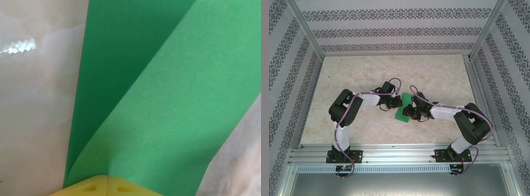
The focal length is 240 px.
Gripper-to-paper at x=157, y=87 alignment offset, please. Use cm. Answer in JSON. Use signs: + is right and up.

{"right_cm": 2.0, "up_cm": 3.4}

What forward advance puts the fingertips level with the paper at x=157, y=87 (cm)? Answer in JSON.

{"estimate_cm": 2.1}

